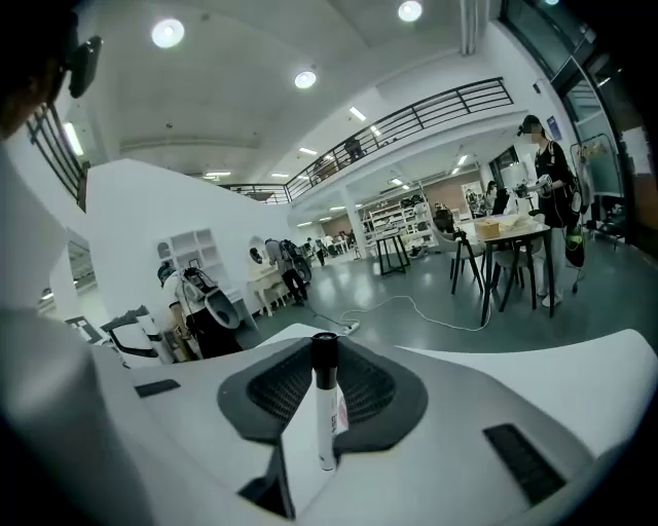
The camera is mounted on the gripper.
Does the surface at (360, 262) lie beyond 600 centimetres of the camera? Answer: No.
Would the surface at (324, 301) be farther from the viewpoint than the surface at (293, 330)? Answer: Yes.
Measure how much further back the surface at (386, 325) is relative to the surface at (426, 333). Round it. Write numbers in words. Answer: Thirty-four centimetres.
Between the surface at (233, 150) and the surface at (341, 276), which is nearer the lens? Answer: The surface at (341, 276).
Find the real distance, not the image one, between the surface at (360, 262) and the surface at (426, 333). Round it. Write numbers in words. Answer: Three hundred twenty-seven centimetres.
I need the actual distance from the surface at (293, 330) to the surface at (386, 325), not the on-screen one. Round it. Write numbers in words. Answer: One hundred twenty-six centimetres.
